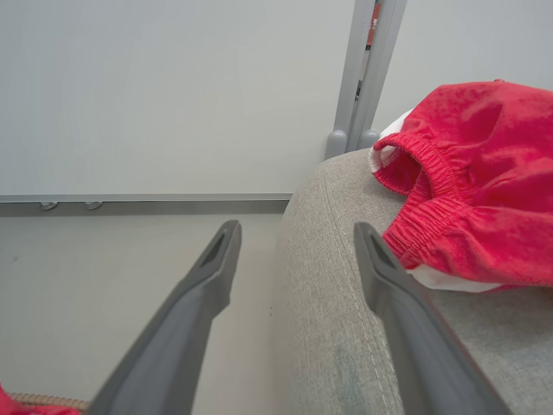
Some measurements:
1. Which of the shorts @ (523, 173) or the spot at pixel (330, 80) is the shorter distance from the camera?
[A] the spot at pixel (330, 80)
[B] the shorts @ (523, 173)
[B] the shorts @ (523, 173)
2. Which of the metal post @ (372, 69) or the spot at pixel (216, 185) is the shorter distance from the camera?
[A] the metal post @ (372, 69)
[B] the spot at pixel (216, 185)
[A] the metal post @ (372, 69)
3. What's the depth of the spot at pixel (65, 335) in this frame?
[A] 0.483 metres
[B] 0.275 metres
[A] 0.483 metres
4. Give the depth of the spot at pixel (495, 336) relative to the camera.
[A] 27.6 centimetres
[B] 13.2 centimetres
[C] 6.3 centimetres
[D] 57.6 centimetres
[B] 13.2 centimetres
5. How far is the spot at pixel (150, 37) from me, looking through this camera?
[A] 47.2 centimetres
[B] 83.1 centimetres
[A] 47.2 centimetres
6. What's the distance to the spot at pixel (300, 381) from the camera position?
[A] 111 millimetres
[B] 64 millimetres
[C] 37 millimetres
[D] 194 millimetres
[D] 194 millimetres
